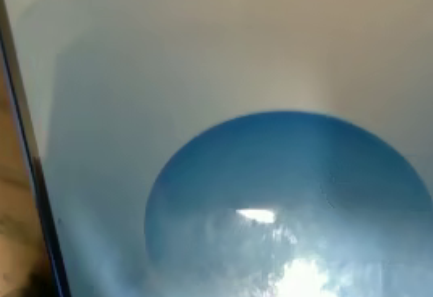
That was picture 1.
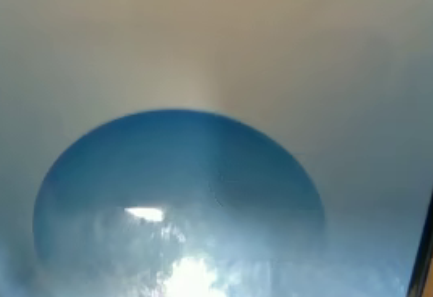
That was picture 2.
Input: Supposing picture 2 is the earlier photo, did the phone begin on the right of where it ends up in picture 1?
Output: No.
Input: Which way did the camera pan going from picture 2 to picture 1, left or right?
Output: Left.
